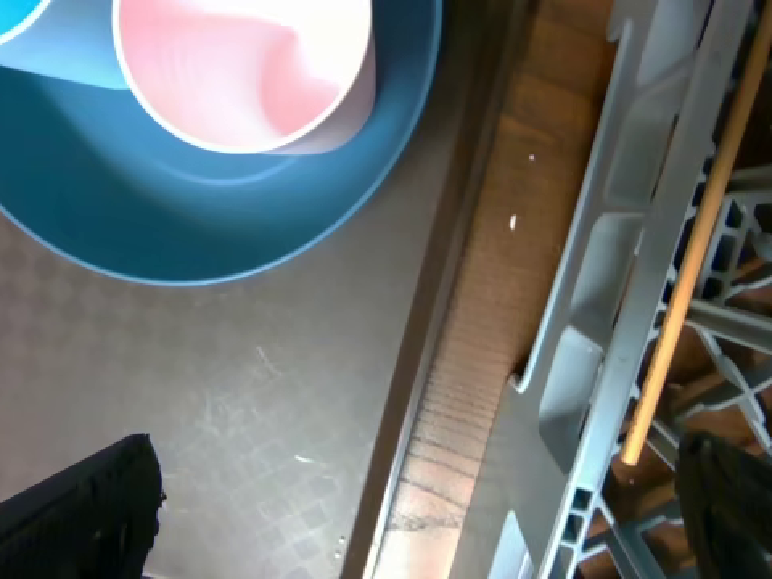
The lateral shift required before the jaws line up with the pink cup is 66 millimeters to the left.
Relative to the camera, the pink cup sits at a depth of 213 millimeters.
